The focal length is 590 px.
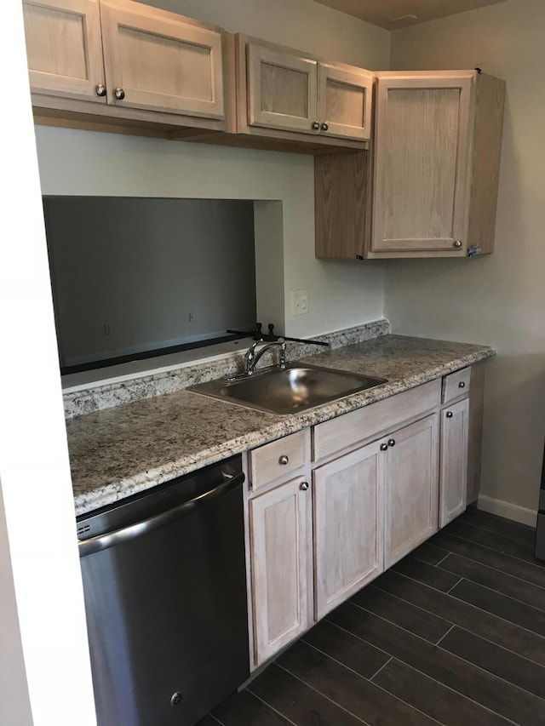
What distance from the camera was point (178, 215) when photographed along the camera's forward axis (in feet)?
15.7

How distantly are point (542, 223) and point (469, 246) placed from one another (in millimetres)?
362

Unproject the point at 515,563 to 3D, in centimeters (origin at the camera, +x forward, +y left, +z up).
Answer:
(262, -108, -89)

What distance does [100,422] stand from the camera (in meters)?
1.88

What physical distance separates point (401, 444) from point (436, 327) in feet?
3.16

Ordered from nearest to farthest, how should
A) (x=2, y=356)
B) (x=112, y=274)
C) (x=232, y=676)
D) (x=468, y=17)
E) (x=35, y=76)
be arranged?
(x=2, y=356) → (x=35, y=76) → (x=232, y=676) → (x=468, y=17) → (x=112, y=274)

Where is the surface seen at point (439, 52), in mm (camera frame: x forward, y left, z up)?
(2844, -807, 1499)

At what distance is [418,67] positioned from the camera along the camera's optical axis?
2.93m

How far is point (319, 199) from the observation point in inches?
108

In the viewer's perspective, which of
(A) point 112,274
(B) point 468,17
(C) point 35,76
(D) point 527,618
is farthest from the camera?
(A) point 112,274

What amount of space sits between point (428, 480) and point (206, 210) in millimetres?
2903

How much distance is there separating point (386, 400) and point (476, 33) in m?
1.80

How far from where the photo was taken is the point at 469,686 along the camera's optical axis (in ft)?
6.36

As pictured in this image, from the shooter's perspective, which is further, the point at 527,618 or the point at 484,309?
the point at 484,309

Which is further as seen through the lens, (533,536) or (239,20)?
(533,536)

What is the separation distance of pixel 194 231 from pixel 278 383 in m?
2.86

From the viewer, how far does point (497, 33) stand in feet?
8.73

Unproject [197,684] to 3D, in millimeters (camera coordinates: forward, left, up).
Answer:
(1689, 216, -922)

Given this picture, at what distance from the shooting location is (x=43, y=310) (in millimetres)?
986

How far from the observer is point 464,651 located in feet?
6.87

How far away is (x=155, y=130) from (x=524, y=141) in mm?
1684

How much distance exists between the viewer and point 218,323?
16.6 ft
